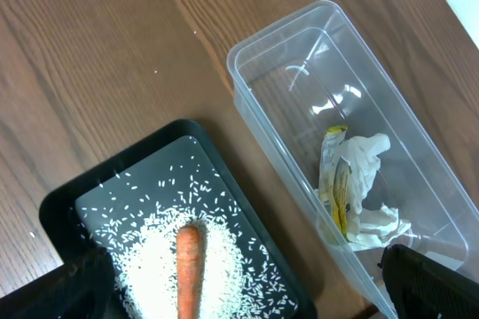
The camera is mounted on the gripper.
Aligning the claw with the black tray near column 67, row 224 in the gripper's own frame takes 19.8 centimetres left and 13.3 centimetres down.
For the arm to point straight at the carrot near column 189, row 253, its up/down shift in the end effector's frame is 15.6 centimetres down.
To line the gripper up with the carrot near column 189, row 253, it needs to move 6.0 centimetres left.
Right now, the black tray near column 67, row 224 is 30.0 centimetres from the gripper tips.
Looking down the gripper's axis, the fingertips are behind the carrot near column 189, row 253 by 16.4 centimetres.
